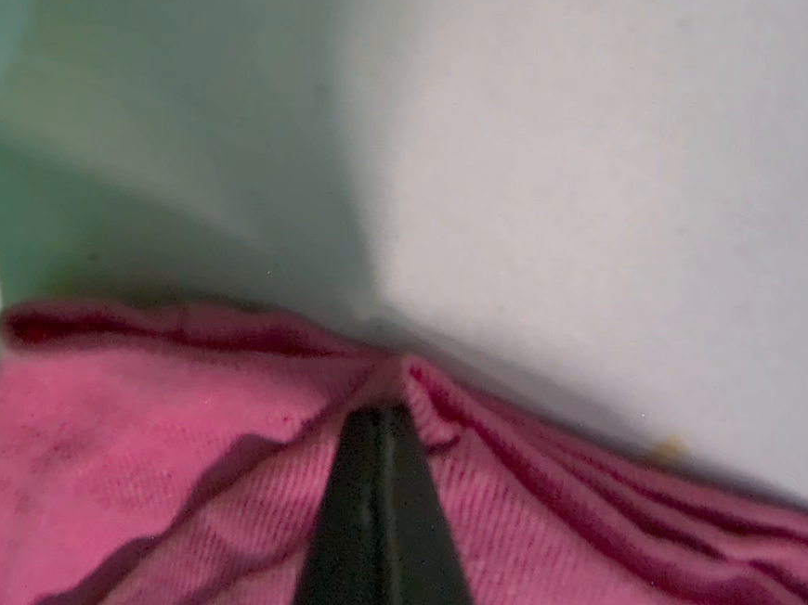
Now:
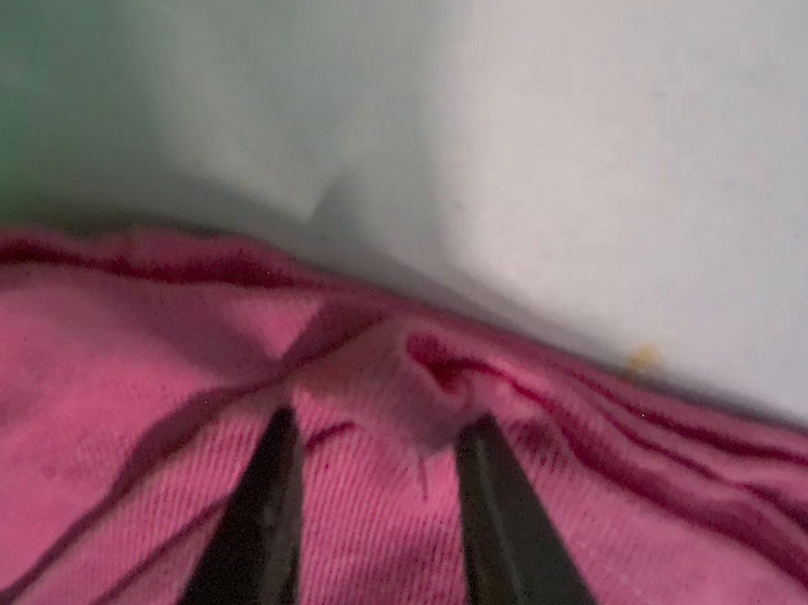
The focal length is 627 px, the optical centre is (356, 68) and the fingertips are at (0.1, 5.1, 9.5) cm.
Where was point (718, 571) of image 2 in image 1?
out of view
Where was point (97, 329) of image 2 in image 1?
[155, 386]
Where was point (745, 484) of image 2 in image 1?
[749, 561]
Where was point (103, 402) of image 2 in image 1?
[155, 445]
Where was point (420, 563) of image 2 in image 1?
out of view
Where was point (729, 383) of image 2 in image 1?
[750, 473]
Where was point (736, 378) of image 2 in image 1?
[759, 469]
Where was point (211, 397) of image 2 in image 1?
[253, 448]
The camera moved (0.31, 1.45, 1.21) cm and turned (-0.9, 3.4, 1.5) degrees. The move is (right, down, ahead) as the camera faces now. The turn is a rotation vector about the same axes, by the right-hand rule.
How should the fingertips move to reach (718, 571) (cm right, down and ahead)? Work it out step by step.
In image 1: out of view, so can't triangulate
Depth ≈ 10.9 cm
Right of the camera ≈ 6.3 cm
Down from the camera ≈ 8.2 cm
Offset = (right, down, depth) - fingertips = (6.3, 8.2, 10.9) - (0.1, 5.1, 9.5) = (6.2, 3.1, 1.4) cm
Would closing now pinch that exact spot? no
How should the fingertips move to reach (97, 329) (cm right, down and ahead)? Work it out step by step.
In image 1: (155, 386)
Lens distortion: small, but non-square pixels can throw off triangulation
Depth ≈ 8.6 cm
Right of the camera ≈ -3.6 cm
Down from the camera ≈ 3.4 cm
Offset = (right, down, depth) - fingertips = (-3.6, 3.4, 8.6) - (0.1, 5.1, 9.5) = (-3.7, -1.7, -0.9) cm
Would closing now pinch that exact spot? no
